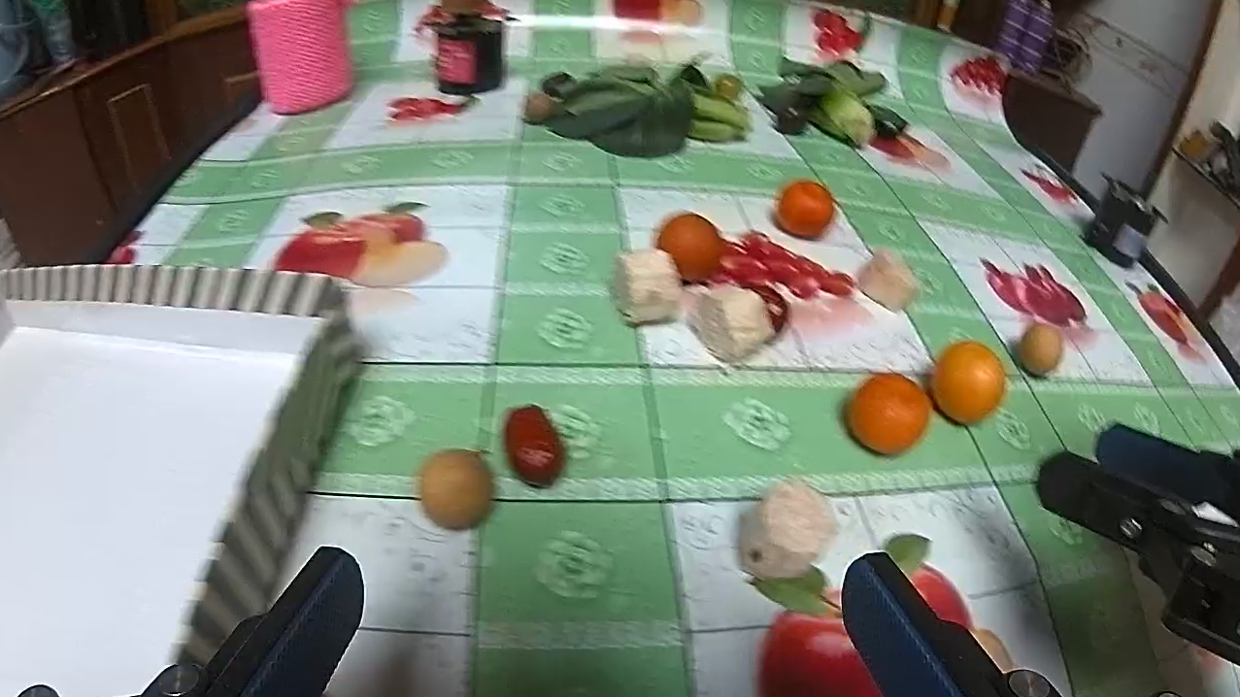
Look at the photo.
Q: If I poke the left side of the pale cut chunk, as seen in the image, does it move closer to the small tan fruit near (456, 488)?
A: No
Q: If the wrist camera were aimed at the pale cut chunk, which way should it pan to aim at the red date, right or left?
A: Left
